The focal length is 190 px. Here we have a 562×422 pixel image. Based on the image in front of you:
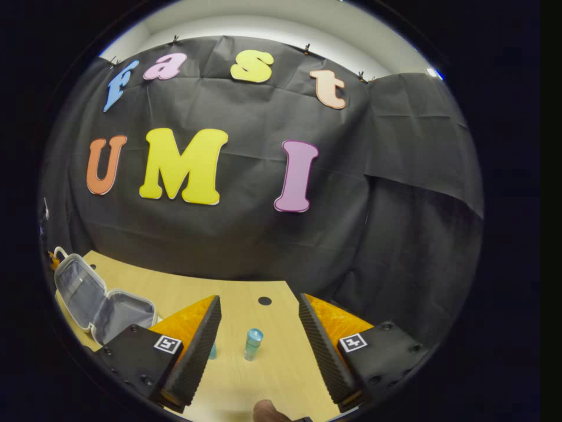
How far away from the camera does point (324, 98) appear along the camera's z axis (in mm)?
767

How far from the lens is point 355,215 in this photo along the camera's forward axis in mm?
915

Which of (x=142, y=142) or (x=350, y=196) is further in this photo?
(x=350, y=196)

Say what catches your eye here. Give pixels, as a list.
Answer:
- open suitcase (100, 301)
- small teal upright bottle (253, 344)

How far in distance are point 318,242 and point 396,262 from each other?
1.369 ft

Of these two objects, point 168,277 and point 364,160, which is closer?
point 168,277

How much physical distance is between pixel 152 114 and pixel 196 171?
362mm

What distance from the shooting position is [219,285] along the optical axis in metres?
0.720

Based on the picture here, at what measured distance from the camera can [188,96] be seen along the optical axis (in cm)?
59.5

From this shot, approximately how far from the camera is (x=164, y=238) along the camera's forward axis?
2.165 feet

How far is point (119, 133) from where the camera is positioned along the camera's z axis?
0.525 m

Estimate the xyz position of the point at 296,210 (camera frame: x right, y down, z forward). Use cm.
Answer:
(6.6, -0.3, 80.5)

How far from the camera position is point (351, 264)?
0.990 metres

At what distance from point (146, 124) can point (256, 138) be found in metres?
0.465

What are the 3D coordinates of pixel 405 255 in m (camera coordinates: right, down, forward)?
(0.597, 0.216, 0.748)

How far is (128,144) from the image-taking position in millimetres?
550

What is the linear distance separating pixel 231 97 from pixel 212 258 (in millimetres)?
773
